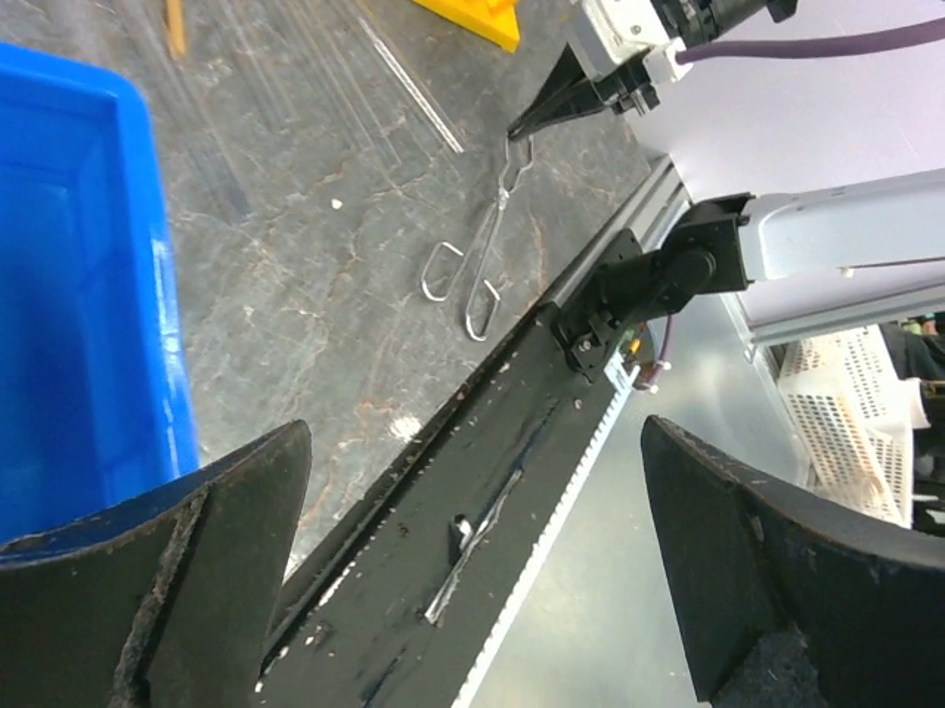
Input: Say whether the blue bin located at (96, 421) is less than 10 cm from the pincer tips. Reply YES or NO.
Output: NO.
